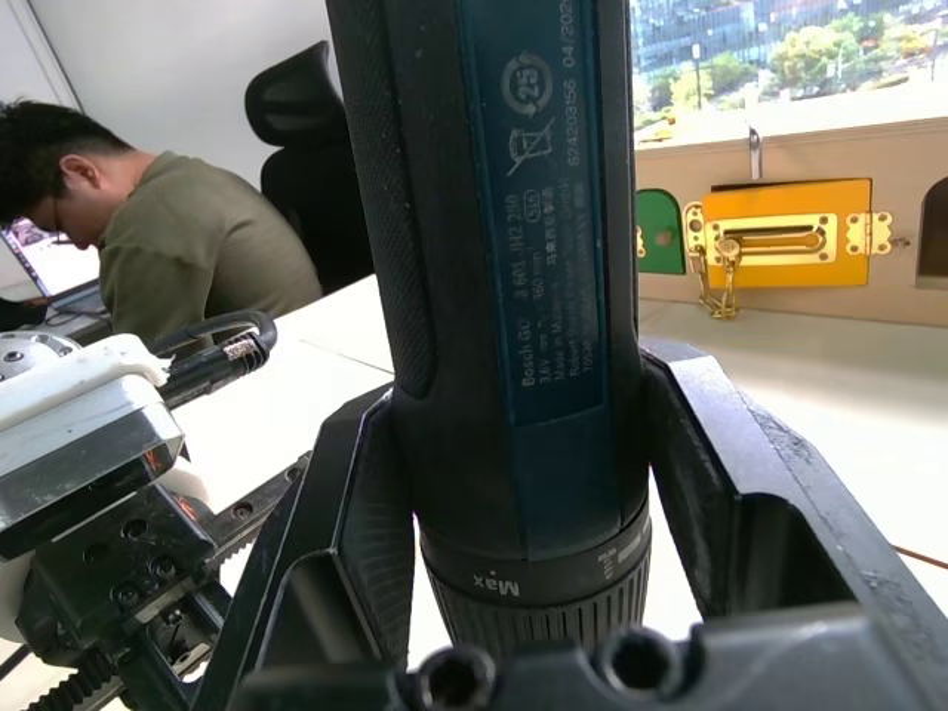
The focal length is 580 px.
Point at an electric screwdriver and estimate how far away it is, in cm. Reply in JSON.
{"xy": [489, 107], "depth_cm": 6.0}
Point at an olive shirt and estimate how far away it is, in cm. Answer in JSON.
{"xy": [196, 248], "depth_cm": 84.7}
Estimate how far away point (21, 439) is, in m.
0.118
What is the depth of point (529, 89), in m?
0.060
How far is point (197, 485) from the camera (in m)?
0.175
